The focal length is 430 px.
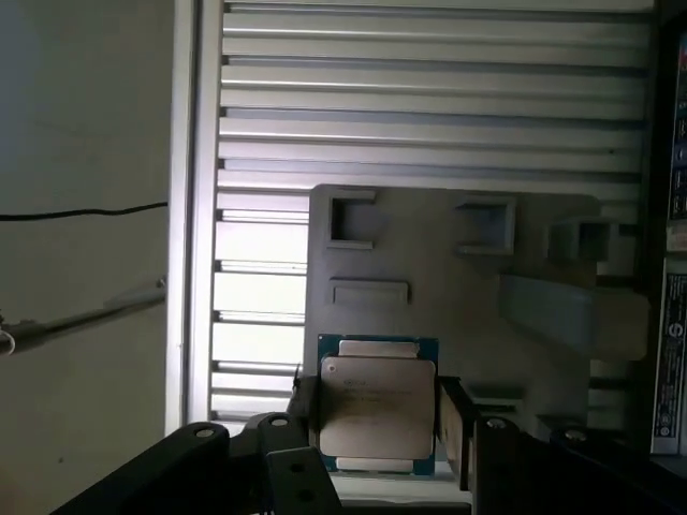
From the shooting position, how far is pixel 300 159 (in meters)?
0.33

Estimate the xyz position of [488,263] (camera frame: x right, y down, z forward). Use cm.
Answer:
(10.8, 0.1, 31.8)

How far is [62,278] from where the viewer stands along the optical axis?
3.918 ft

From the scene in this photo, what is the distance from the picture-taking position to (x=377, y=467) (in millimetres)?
158

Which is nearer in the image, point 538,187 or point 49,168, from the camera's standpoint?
point 538,187

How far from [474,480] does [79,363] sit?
137.8cm

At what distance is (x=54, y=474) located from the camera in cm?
123.1

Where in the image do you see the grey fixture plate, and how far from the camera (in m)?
(429,259), 0.319 m

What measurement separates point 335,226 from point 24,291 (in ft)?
4.20

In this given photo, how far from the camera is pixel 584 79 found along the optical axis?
1.042ft

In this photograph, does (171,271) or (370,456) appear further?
(171,271)

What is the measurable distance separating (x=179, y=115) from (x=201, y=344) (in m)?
0.18

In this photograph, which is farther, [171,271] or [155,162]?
[155,162]

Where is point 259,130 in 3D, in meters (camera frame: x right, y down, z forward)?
(-0.066, -0.102, 0.326)

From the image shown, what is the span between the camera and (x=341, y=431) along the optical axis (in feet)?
0.52

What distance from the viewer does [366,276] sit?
1.051ft

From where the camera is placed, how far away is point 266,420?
0.12 meters
